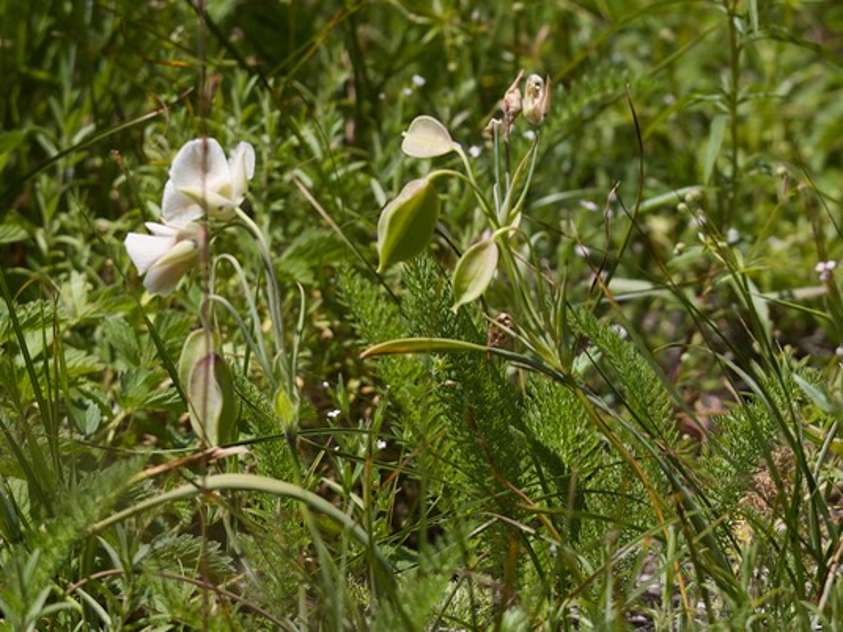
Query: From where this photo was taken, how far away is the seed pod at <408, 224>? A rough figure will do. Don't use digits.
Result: fifty-seven centimetres
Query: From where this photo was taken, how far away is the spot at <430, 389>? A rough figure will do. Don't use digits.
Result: sixty-two centimetres
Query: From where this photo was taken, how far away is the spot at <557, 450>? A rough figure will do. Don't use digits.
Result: sixty-two centimetres
